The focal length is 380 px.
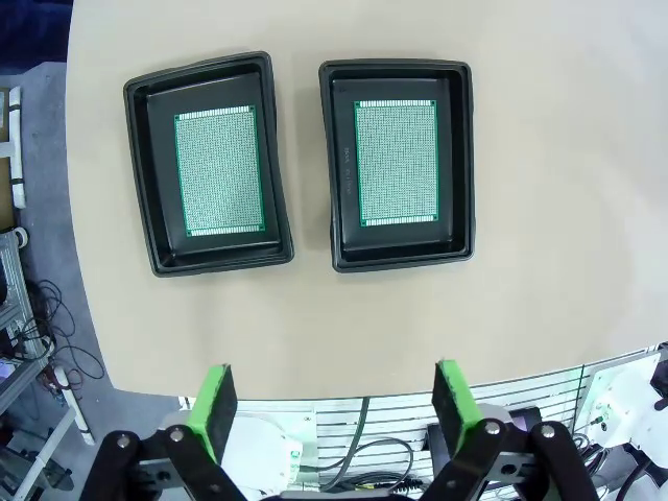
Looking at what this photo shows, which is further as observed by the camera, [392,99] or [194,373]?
[194,373]

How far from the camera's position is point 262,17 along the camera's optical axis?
29.9cm

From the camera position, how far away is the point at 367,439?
2.082 ft

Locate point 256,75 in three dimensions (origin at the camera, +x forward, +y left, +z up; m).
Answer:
(0.312, 0.072, 0.164)

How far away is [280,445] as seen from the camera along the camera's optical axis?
1.882 ft

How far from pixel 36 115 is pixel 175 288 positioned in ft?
4.350

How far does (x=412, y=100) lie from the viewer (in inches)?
13.06

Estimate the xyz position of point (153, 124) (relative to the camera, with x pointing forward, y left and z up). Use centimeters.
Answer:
(31.9, 17.5, 12.6)

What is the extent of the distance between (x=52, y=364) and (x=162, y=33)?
68.51 inches

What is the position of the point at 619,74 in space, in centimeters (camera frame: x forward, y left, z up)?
(33.0, -35.4, 22.4)

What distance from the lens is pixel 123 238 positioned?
353 mm

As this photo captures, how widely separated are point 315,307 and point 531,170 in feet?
0.907

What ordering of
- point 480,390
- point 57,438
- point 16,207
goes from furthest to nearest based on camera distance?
1. point 57,438
2. point 16,207
3. point 480,390

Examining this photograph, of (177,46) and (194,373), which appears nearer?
(177,46)

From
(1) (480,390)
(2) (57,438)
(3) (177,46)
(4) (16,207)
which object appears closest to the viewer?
(3) (177,46)

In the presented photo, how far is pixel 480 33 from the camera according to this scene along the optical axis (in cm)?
31.4

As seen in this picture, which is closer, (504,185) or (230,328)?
(504,185)

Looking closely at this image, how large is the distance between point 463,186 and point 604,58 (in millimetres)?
267

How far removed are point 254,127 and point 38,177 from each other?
4.461ft

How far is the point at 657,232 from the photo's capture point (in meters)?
0.398

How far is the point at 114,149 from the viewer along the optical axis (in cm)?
32.4

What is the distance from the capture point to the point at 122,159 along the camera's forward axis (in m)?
0.328

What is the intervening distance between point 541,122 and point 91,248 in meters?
0.509
